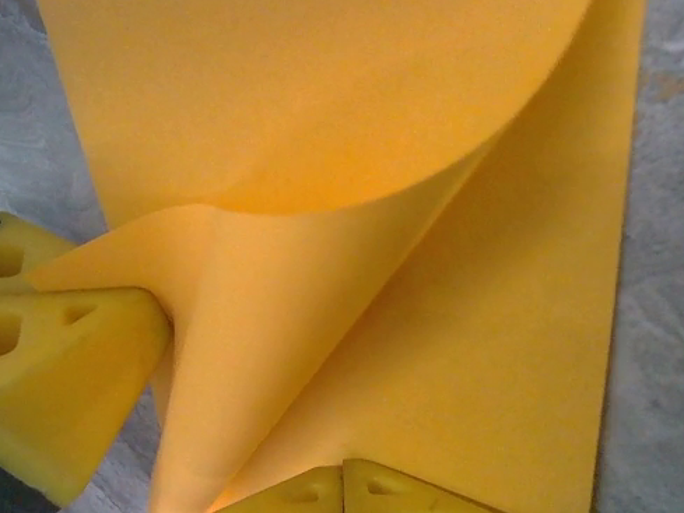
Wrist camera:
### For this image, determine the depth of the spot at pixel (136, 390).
10.6 cm

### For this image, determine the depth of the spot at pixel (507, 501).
7.1 cm

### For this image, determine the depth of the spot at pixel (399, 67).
6.4 cm

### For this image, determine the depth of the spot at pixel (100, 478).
17.7 cm

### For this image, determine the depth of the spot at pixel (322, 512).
7.1 cm

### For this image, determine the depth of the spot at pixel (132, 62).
9.6 cm

